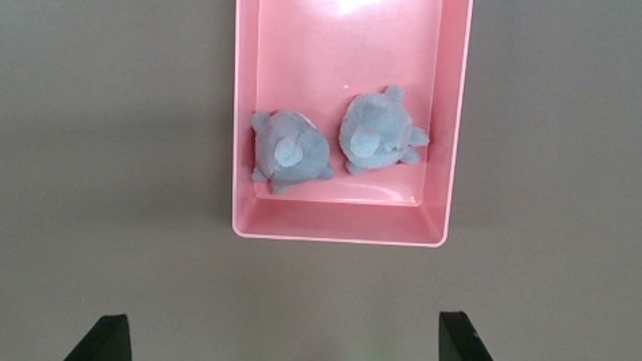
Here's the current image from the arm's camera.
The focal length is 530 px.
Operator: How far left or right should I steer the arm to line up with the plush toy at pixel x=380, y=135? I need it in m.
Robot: Right: 0.083 m
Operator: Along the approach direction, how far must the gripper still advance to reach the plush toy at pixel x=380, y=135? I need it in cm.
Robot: About 42.8 cm
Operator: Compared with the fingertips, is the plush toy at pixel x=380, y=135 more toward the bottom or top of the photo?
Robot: Top
